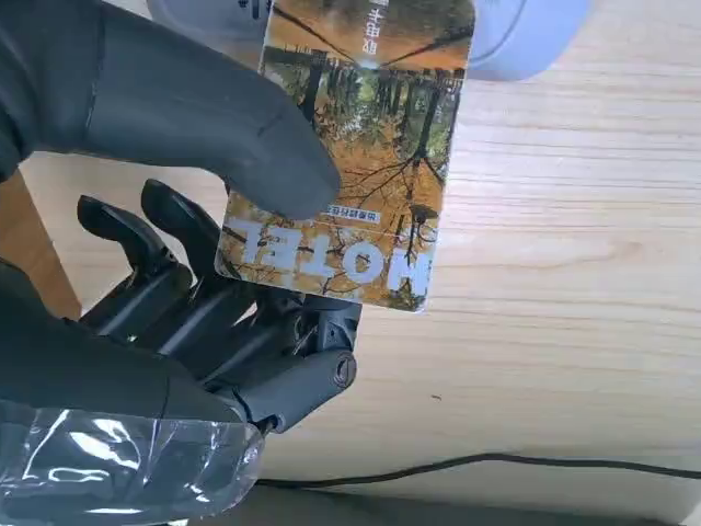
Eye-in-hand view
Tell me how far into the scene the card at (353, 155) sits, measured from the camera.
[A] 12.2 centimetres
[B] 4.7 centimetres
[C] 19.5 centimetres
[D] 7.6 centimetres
A
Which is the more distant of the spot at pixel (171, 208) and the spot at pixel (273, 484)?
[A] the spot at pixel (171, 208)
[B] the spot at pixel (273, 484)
B
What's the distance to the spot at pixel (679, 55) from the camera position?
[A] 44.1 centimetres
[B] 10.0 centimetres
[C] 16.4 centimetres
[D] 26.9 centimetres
C
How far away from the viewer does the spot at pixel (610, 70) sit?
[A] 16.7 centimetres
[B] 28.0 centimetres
A
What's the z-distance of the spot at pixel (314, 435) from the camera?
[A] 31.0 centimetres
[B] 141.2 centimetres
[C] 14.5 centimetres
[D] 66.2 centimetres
A
